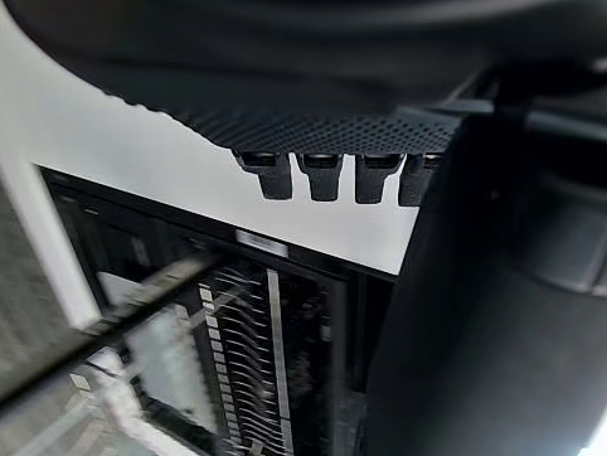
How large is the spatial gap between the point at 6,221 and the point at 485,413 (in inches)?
32.90

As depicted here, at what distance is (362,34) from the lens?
1.67 inches

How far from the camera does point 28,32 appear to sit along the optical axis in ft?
0.17

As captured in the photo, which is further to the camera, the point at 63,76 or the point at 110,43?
the point at 63,76

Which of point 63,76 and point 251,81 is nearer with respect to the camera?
point 251,81

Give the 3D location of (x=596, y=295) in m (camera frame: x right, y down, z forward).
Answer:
(0.030, 0.007, 0.035)

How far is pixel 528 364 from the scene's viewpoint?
3.9cm

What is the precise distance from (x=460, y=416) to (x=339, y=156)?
96mm

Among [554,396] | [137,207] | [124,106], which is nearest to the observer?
[554,396]

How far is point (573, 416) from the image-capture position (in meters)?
0.04

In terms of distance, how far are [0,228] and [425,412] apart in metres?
0.83

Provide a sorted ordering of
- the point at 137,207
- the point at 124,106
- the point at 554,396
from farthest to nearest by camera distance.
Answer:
the point at 137,207, the point at 124,106, the point at 554,396

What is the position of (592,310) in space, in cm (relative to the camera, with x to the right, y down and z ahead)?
(3.0, 0.8, 3.5)

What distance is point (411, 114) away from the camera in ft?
0.21

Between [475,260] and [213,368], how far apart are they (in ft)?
1.96

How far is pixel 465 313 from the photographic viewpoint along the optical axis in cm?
4.2

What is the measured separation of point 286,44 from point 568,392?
52mm

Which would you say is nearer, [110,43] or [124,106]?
[110,43]

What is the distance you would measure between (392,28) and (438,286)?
0.03 metres

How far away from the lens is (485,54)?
0.04 meters

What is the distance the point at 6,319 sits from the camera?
735 mm

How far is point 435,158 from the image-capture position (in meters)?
0.12

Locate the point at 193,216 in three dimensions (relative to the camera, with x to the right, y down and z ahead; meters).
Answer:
(-0.122, -0.013, 0.443)
